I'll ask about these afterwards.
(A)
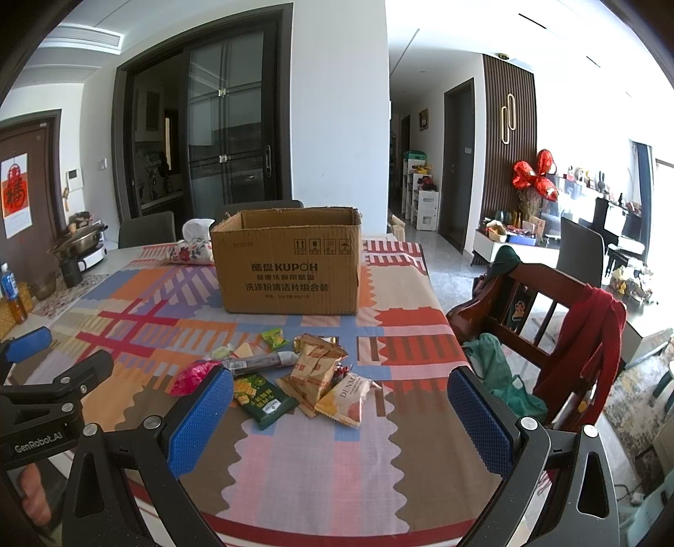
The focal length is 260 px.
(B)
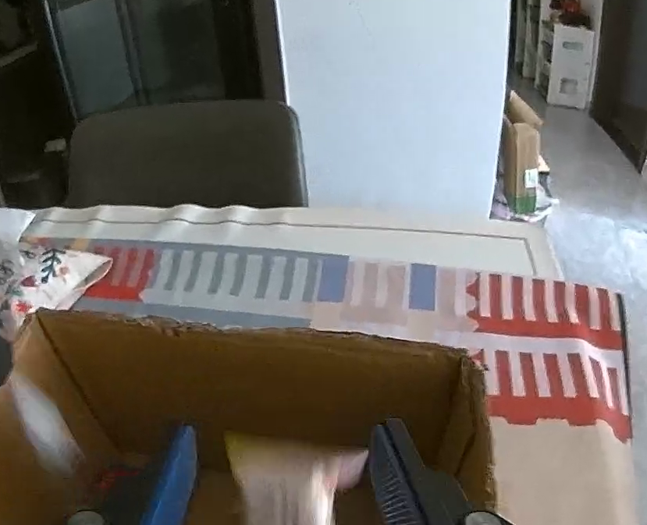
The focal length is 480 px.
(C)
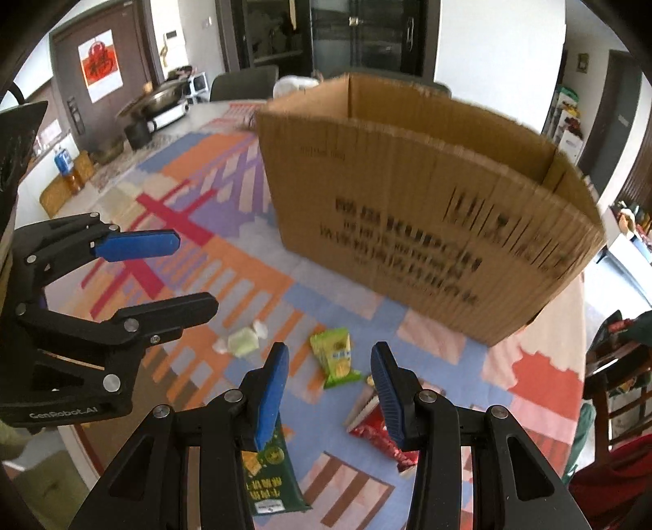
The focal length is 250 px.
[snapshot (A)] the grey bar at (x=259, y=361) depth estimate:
11.6 in
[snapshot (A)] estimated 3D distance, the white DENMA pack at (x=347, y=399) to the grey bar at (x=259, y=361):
4.6 in
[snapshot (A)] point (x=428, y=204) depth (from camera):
135.1 in
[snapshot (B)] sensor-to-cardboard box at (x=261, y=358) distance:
8.5 in
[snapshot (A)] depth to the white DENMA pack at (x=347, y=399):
9.8 in
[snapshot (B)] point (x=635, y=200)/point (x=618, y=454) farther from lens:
Point (x=635, y=200)
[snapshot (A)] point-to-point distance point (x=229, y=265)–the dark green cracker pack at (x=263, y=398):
8.5 in
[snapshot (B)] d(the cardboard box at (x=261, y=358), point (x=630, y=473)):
11.9 in
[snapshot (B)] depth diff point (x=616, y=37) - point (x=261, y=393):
85.7 in
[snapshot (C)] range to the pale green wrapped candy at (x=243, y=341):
7.6 in
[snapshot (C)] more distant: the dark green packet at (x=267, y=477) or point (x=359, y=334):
Point (x=359, y=334)
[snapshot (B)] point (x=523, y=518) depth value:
10.5 in
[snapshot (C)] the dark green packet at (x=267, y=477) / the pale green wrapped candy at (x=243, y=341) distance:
4.3 in
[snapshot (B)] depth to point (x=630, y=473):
11.5 in
